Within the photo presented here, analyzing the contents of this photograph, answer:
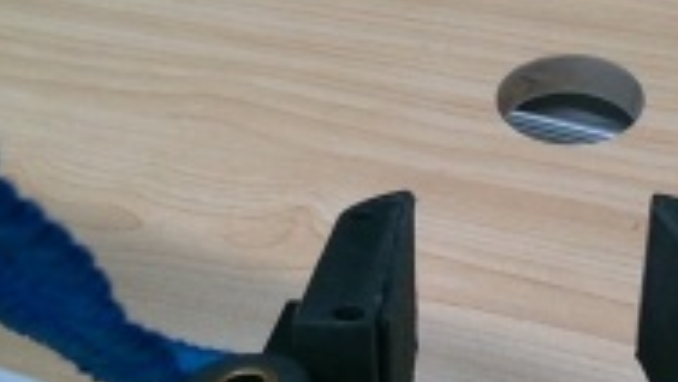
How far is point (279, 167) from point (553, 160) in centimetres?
8.8

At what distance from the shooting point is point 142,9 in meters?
0.351

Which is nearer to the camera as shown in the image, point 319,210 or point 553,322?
point 553,322

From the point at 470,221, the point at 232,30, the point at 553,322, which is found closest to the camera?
the point at 553,322

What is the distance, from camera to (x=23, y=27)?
1.164 ft

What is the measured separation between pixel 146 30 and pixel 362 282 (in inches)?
10.97

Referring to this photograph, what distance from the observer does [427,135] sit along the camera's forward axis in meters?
0.260

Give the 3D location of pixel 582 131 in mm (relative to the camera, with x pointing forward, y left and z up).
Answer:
(264, -85, 21)

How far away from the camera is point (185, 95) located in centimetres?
30.0

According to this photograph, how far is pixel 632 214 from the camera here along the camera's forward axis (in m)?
0.218

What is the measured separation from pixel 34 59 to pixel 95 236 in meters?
0.113

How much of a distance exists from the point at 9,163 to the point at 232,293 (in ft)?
0.359

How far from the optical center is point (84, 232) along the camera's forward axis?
0.256 meters

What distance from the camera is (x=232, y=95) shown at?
0.295 meters

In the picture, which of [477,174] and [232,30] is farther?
[232,30]

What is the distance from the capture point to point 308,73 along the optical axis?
0.975 ft

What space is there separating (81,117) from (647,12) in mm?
213

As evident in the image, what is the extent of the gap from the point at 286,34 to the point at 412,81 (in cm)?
6.2

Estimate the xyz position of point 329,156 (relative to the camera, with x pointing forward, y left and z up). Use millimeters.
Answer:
(260, 2, 11)

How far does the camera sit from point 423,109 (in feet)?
0.884

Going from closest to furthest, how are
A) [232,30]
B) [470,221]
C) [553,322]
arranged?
[553,322] < [470,221] < [232,30]

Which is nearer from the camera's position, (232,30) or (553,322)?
(553,322)

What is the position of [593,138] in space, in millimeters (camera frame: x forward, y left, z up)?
(258, -87, 18)
